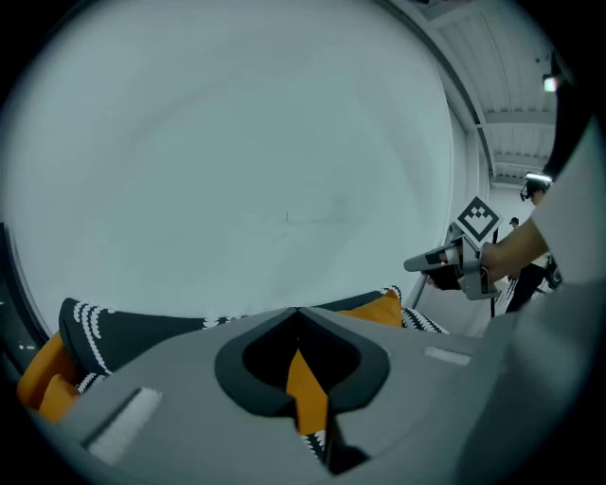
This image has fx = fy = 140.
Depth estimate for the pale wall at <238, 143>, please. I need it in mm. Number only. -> 276
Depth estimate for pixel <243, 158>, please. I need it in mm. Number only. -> 290
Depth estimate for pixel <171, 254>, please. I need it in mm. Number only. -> 281
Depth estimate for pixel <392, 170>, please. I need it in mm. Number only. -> 437
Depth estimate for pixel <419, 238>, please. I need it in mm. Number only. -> 597
